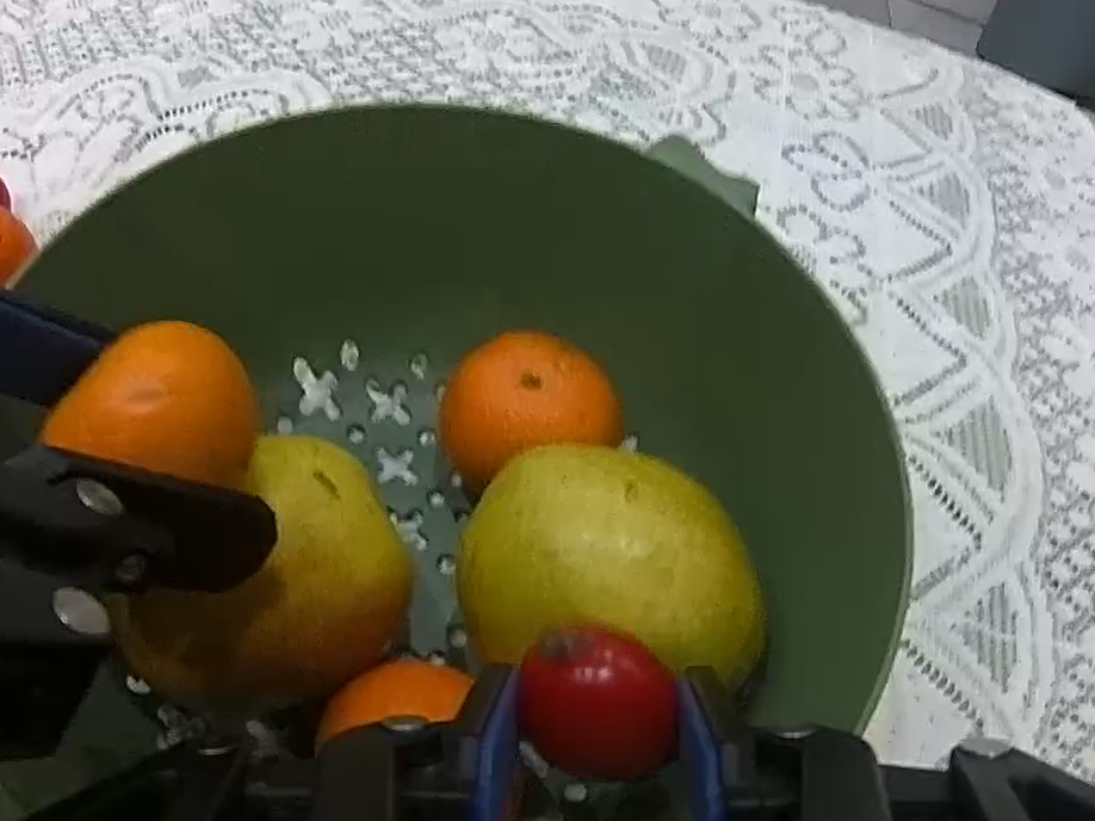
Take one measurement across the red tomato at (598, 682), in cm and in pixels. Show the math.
True size ≈ 2.4 cm
Endpoints: (598, 628), (598, 778)
Apparent size = 778 − 628 = 150 px
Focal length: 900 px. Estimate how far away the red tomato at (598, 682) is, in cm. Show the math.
Depth = focal length × true size / apparent size = 900 × 2.4 / 150 = 14.4 cm
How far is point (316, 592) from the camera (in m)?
0.172
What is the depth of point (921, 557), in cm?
26.1
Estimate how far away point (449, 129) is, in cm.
21.5
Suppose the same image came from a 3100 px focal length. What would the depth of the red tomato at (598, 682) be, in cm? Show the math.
Depth = focal length × true size / apparent size = 3100 × 2.4 / 150 = 49.6 cm
